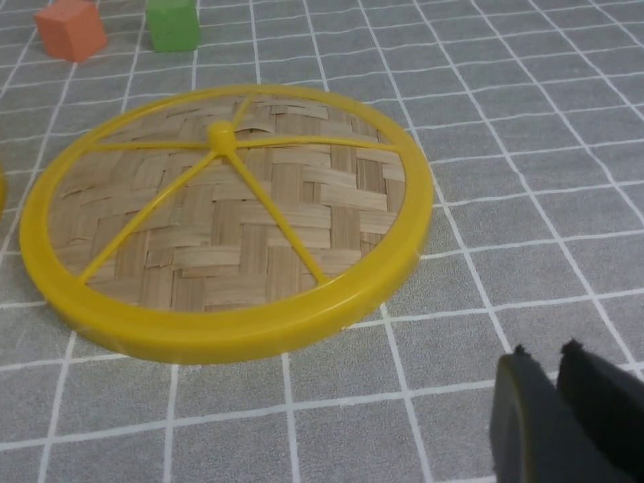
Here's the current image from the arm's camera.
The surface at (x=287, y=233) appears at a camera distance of 11 inches.
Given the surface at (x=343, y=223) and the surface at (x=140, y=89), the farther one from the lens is the surface at (x=140, y=89).
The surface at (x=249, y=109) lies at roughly 15 inches from the camera.
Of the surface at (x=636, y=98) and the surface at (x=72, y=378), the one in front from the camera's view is the surface at (x=72, y=378).
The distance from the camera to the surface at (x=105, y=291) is 11 inches.
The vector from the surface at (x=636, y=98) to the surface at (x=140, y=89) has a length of 14 inches.
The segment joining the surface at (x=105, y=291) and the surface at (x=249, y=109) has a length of 6 inches.
